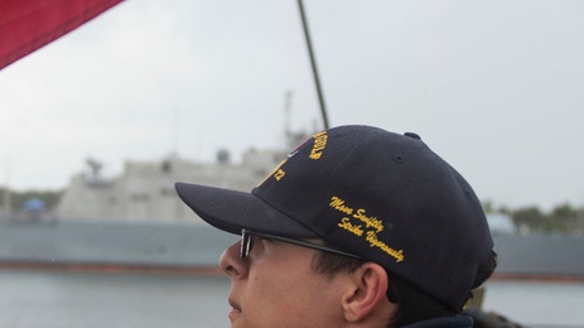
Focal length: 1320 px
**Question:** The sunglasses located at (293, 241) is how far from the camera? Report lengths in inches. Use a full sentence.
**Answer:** From the viewpoint of this photo, the sunglasses located at (293, 241) is 46.0 in away.

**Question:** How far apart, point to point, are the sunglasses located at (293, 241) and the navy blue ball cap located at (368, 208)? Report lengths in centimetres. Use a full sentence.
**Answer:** Taking depth into account, the sunglasses located at (293, 241) and the navy blue ball cap located at (368, 208) are 7.2 cm apart.

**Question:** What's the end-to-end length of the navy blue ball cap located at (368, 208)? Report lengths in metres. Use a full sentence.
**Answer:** The longest measurement of the navy blue ball cap located at (368, 208) is around 0.283 m.

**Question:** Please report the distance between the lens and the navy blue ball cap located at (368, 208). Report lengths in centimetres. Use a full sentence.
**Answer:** The z-distance from the camera to the navy blue ball cap located at (368, 208) is 116.1 cm.

